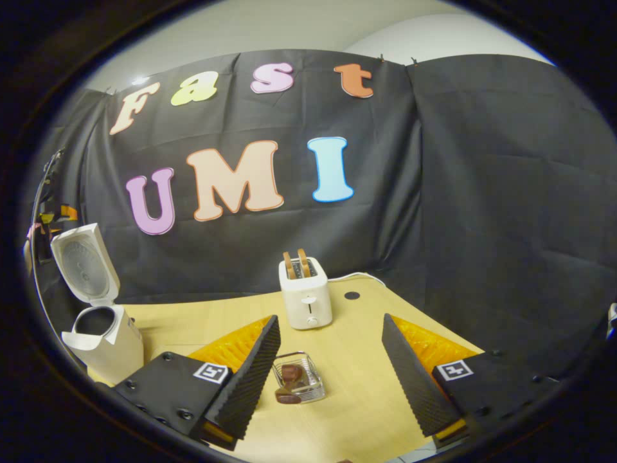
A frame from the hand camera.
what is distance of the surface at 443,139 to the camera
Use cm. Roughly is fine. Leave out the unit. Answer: 71
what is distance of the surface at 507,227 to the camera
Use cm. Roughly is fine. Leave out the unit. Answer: 49
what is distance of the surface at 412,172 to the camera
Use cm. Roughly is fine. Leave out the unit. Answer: 83
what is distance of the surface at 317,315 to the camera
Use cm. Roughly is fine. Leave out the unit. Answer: 51
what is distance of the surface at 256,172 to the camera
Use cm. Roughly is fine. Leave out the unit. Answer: 77
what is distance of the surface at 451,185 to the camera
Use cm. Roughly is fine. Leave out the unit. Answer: 71
